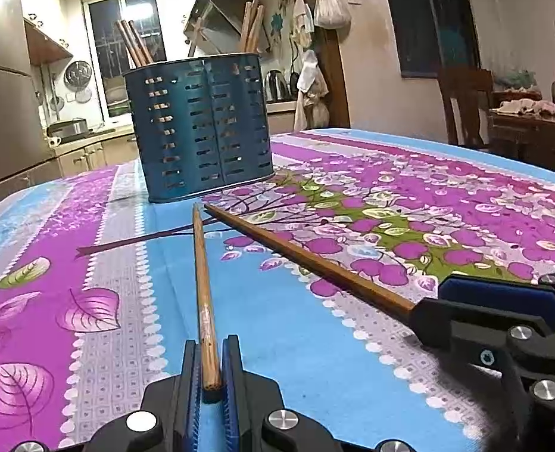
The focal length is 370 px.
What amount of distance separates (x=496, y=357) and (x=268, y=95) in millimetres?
2209

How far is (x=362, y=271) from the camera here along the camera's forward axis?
0.622ft

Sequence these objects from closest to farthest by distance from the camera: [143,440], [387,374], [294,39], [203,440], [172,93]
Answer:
[143,440] < [203,440] < [387,374] < [172,93] < [294,39]

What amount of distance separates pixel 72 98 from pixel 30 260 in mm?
3550

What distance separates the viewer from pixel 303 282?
184 millimetres

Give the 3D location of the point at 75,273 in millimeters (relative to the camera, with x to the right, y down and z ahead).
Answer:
(-135, 31, 219)

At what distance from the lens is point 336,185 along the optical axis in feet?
1.167

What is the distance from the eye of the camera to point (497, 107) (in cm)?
185.4

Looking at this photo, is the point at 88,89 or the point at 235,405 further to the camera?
the point at 88,89

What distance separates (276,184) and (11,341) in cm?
29.1

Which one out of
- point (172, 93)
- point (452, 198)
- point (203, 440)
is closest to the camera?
point (203, 440)

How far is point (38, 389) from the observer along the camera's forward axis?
11.3 centimetres

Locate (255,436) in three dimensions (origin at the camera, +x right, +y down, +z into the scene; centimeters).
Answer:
(-0.3, 4.9, 7.5)

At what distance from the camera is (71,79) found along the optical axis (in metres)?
2.984

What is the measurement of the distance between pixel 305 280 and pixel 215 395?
0.086 m

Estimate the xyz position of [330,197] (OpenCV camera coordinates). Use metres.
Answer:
(0.047, -0.025, 0.321)

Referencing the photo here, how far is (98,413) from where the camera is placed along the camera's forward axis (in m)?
0.104

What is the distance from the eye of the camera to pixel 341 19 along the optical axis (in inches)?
58.47

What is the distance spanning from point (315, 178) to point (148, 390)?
323 millimetres

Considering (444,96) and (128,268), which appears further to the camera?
(444,96)

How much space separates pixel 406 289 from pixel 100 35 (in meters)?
3.971

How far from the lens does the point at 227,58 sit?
1.141 feet
